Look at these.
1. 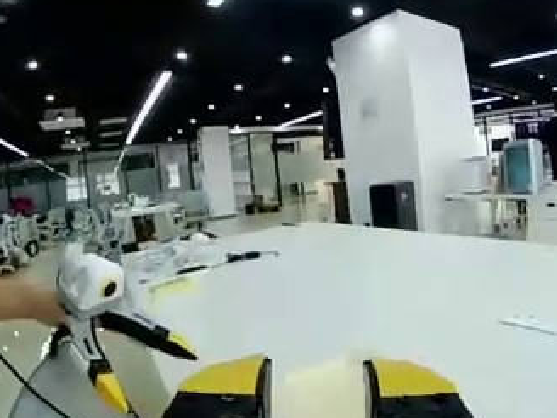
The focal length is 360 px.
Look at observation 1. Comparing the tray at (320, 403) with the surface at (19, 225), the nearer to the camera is the tray at (320, 403).
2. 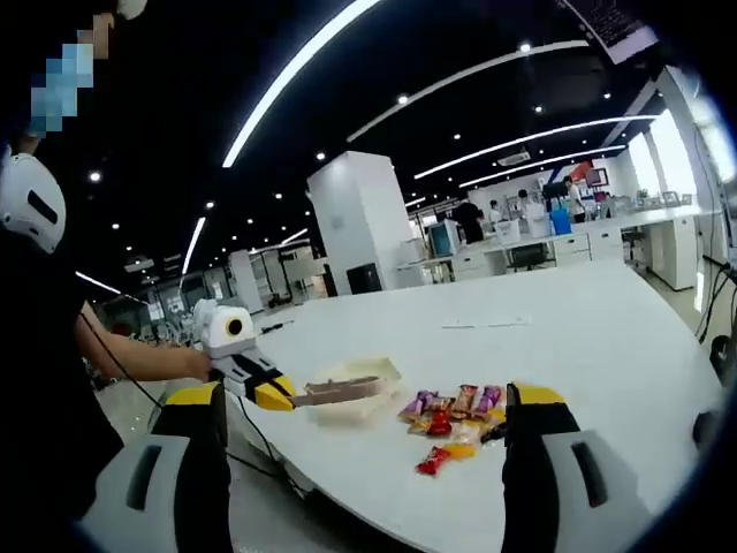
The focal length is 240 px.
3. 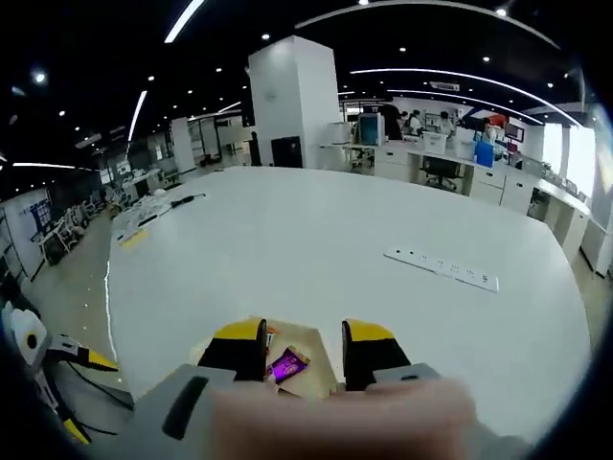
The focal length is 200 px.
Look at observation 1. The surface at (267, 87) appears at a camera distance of 517 cm.
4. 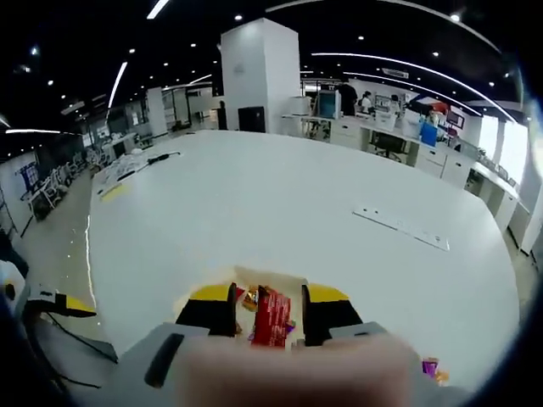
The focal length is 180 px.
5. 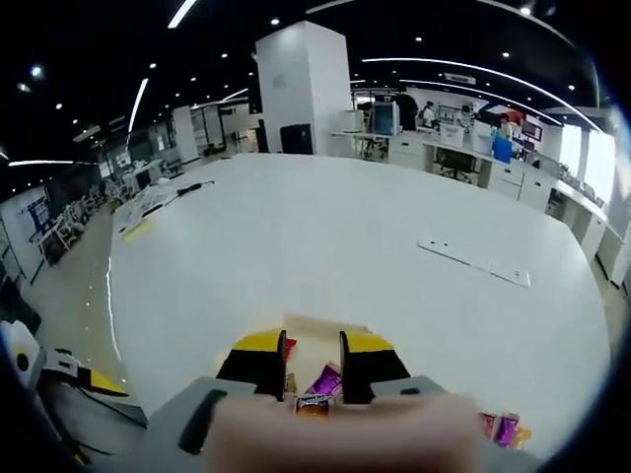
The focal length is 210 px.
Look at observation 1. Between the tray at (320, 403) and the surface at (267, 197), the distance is 528 cm.
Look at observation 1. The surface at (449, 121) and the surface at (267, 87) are 289 cm apart.
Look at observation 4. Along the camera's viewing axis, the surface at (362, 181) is 56 cm out.
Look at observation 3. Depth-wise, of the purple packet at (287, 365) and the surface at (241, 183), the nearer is the purple packet at (287, 365).
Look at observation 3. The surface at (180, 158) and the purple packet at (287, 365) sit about 799 cm from each other.
